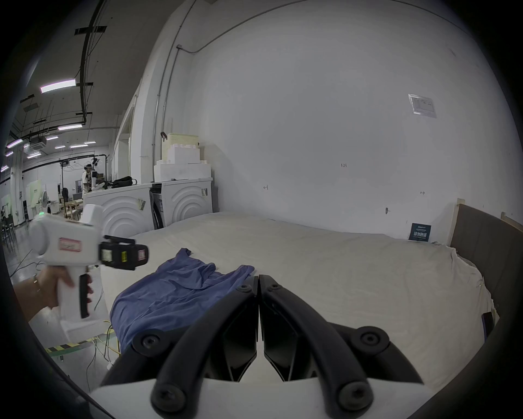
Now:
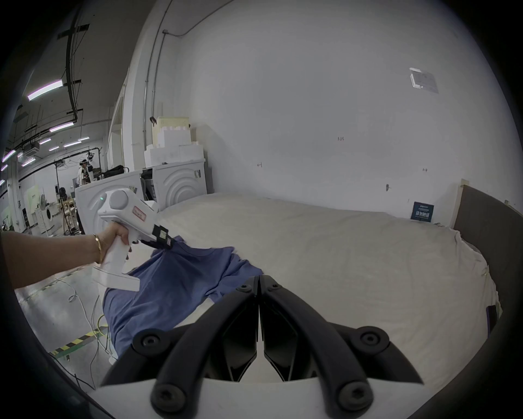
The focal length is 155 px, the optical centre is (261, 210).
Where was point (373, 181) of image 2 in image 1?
[373, 205]
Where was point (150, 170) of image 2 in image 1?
[159, 185]
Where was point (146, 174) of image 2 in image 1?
[154, 188]
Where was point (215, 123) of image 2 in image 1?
[223, 144]
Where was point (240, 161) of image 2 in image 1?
[246, 183]
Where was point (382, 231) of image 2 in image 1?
[381, 251]
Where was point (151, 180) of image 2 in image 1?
[160, 195]
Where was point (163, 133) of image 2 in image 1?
[173, 150]
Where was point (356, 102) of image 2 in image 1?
[359, 129]
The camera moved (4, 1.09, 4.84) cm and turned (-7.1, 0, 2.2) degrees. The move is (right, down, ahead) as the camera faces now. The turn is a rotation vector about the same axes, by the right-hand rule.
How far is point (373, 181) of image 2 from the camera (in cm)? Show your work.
Match in image 1: (373, 205)
Lens distortion: too large to triangulate
Depth by eye ≈ 82.1 cm
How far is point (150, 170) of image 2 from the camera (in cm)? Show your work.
Match in image 1: (159, 185)
Lens distortion: too large to triangulate
Depth by eye ≈ 101.2 cm
